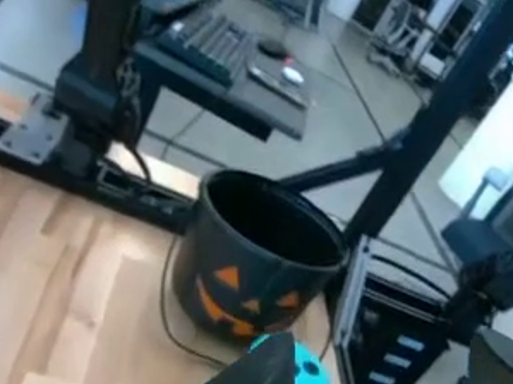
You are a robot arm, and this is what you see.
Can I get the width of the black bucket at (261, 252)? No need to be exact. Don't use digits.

Fifteen centimetres.

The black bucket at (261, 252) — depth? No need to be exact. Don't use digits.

Fifty-two centimetres.

